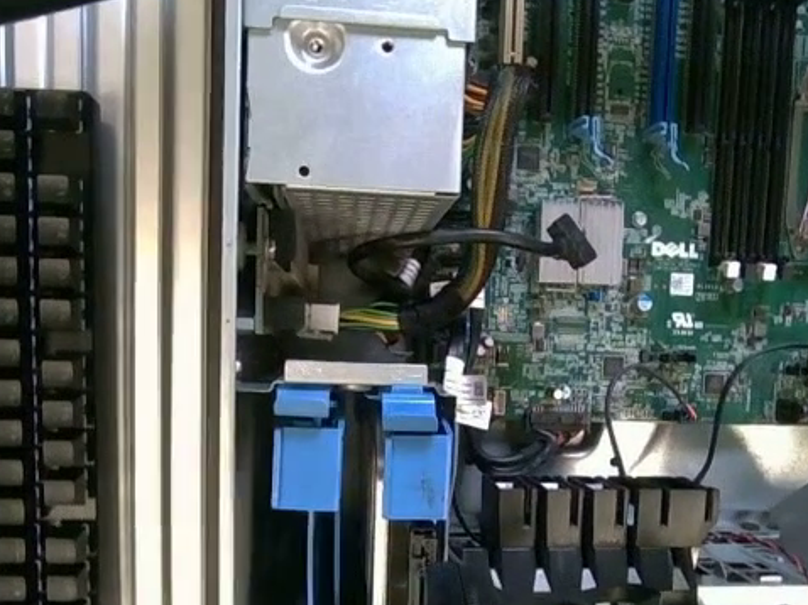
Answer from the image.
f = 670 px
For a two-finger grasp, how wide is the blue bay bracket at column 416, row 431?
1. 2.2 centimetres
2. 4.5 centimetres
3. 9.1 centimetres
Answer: 1.
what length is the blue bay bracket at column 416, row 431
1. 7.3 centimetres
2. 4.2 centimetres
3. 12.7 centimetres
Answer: 2.
